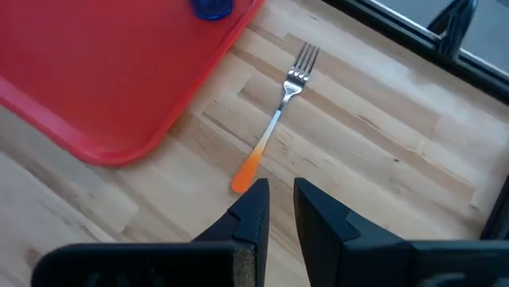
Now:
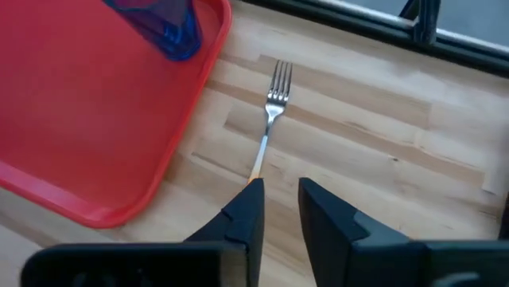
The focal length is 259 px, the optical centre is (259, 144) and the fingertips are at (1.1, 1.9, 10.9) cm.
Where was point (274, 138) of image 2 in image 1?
[286, 115]
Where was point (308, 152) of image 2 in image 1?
[316, 136]
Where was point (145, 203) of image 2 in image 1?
[145, 152]
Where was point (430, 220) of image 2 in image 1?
[418, 222]
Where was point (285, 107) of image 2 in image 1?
[303, 88]
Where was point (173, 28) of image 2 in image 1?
out of view
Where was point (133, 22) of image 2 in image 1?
out of view
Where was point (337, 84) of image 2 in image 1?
[357, 78]
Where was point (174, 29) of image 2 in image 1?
out of view
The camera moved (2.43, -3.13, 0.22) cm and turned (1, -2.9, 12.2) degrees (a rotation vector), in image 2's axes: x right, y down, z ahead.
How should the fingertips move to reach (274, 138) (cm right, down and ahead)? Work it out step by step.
In image 1: (286, 115)
Lens distortion: small
Corrected for the turn = (286, 115) rotated by (-1, 2.9, -12.2) degrees = (293, 113)
Shift in y = 113 − 138 = -25 px
Pixels from centre = 113 − 144 = -31 px
Depth = (focal length × move down − pixels from centre × move ahead) ÷ shift = (259 × (-3.13) − (-31) × 0.22) ÷ (-25) = (-810.67 − (-6.82)) ÷ (-25) = -803.85 ÷ (-25) = 32.2 cm
Right of the camera = (x − centre x) × depth ÷ focal length = (274 − 259) × 32.2 ÷ 259 = 1.9 cm
Down from the camera = (y − centre y) × depth ÷ focal length = (138 − 144) × 32.2 ÷ 259 = -0.7 cm
From the fingertips = (right, down, depth) − fingertips = (1.9, -0.7, 32.2) − (1.1, 1.9, 10.9) = (0.8, -2.6, 21.3) cm
Between the fingers? no
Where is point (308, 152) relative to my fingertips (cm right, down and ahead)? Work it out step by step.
In image 1: (316, 136)
Lens distortion: small
Corrected for the turn = (316, 136) rotated by (-1, 2.9, -12.2) degrees = (327, 127)
Shift in y = 127 − 152 = -25 px
Pixels from centre = 127 − 144 = -17 px
Depth = (focal length × move down − pixels from centre × move ahead) ÷ shift = (259 × (-3.13) − (-17) × 0.22) ÷ (-25) = (-810.67 − (-3.74)) ÷ (-25) = -806.93 ÷ (-25) = 32.3 cm
Right of the camera = (x − centre x) × depth ÷ focal length = (308 − 259) × 32.3 ÷ 259 = 6.1 cm
Down from the camera = (y − centre y) × depth ÷ focal length = (152 − 144) × 32.3 ÷ 259 = 1.0 cm
From the fingertips = (right, down, depth) − fingertips = (6.1, 1.0, 32.3) − (1.1, 1.9, 10.9) = (5.0, -0.9, 21.4) cm
Between the fingers? no
